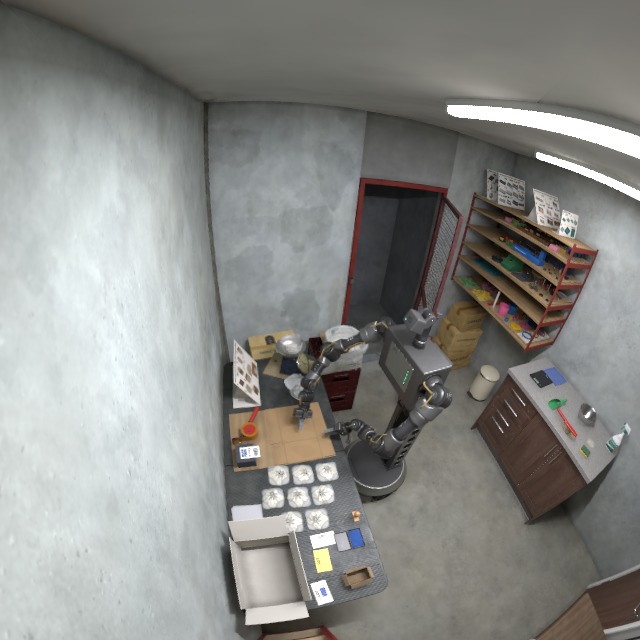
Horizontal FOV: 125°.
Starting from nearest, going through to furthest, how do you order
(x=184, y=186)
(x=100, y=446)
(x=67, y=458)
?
1. (x=67, y=458)
2. (x=100, y=446)
3. (x=184, y=186)

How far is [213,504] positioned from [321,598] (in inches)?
28.06

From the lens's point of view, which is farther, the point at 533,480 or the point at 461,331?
the point at 461,331

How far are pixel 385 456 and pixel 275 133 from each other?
6.737 feet

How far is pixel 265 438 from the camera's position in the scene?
1711 millimetres

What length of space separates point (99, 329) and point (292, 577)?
1408 mm

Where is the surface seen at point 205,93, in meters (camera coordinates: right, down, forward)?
(-0.560, -1.107, 1.054)

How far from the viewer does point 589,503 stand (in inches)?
58.28

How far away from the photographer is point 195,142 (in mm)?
1270

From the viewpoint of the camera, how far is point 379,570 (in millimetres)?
1081

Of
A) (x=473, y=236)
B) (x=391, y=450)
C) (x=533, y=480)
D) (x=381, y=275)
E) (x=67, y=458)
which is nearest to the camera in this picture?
(x=67, y=458)

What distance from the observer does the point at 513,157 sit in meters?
2.245

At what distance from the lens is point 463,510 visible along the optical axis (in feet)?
6.334

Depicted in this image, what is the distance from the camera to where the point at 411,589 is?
4.644 ft

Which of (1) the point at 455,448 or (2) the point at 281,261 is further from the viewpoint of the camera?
(1) the point at 455,448

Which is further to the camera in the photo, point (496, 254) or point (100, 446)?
point (496, 254)

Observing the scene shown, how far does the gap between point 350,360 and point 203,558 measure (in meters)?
1.809

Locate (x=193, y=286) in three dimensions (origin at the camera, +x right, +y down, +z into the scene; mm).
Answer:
(-616, -163, 1331)

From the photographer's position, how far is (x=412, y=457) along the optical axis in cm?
239.4

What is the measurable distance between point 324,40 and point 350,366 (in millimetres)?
2224

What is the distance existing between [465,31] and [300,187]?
184.0cm

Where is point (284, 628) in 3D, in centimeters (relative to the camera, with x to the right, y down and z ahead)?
(-23.8, 206.7, 116.6)

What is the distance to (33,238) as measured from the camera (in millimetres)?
233
